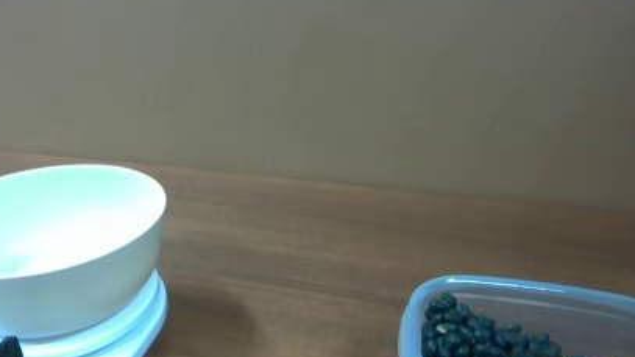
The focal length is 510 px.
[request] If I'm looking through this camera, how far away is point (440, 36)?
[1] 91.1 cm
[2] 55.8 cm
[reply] 2
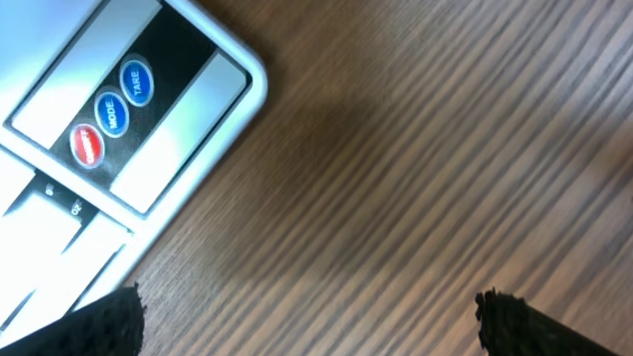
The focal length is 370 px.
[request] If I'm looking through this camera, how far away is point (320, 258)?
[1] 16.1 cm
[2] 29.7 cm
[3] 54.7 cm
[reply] 1
